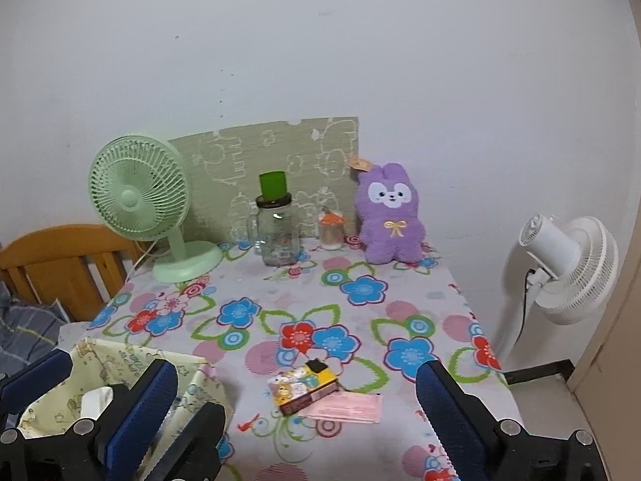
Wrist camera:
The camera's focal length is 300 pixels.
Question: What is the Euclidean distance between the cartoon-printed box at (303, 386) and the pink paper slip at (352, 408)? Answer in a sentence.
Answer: The pink paper slip at (352, 408) lies at a distance from the cartoon-printed box at (303, 386) of about 6.1 cm.

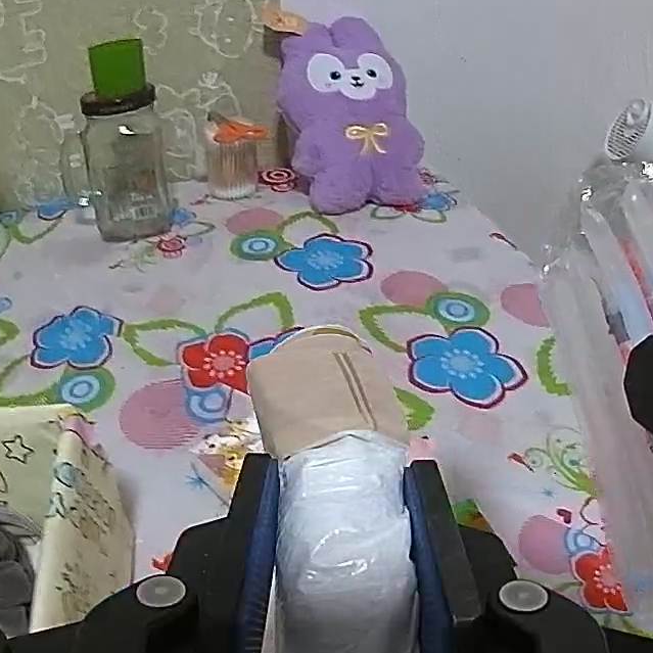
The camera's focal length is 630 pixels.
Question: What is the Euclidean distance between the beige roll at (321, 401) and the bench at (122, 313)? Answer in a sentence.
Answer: The bench at (122, 313) lies at a distance from the beige roll at (321, 401) of about 39.0 cm.

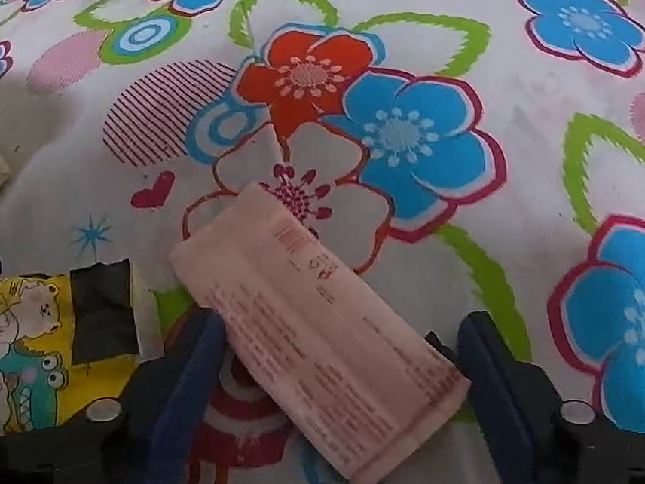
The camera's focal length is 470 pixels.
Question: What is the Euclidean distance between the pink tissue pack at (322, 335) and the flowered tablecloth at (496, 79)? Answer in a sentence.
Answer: The flowered tablecloth at (496, 79) lies at a distance from the pink tissue pack at (322, 335) of about 13.1 cm.

